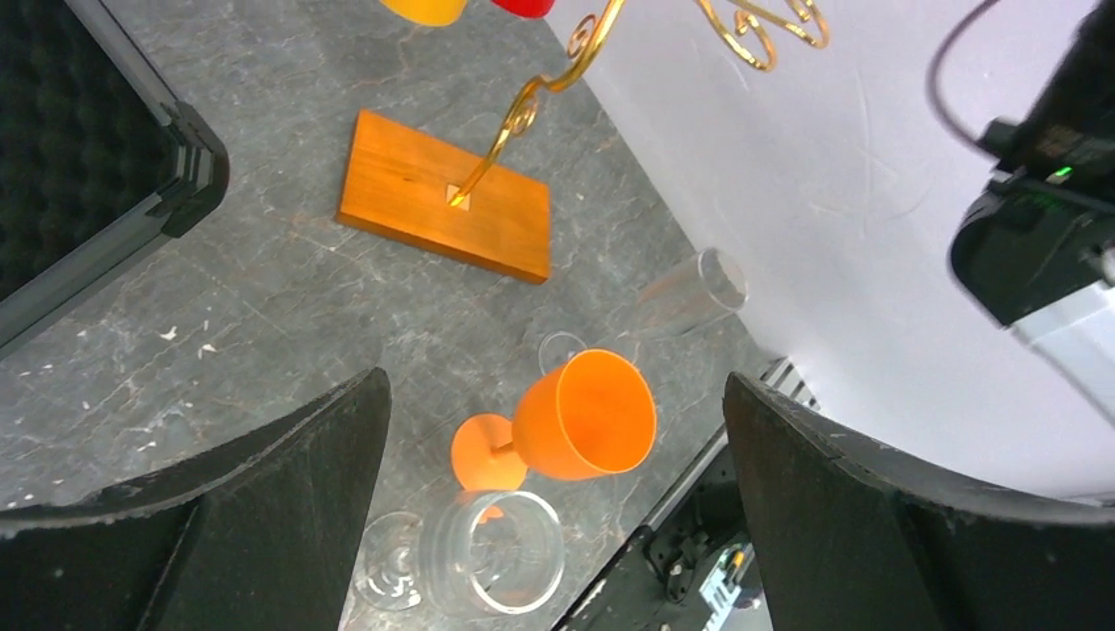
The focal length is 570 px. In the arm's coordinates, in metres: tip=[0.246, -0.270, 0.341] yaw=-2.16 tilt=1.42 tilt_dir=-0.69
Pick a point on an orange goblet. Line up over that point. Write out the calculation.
Orange goblet: at (587, 393)
Spot straight below the gripper: (298, 541)
Offset right in the image: about 0.156 m
Offset up in the image: about 0.099 m
Image right, in the arm's axes = (cos(yaw), sin(yaw)) = (cos(-2.16), sin(-2.16)) = (-0.556, -0.831)
Image up, in the arm's axes = (-sin(yaw), cos(yaw)) = (0.831, -0.556)
Move = offset right * image right + offset up * image up = 0.156 * (-0.556, -0.831) + 0.099 * (0.831, -0.556) = (-0.004, -0.185) m
Goal = tip + move = (0.246, -0.270) + (-0.004, -0.185) = (0.242, -0.455) m
Length of the move = sqrt((-0.004)^2 + (-0.185)^2) = 0.185 m
Lined up already (within 0.02 m)? 0.185 >= 0.02, so no
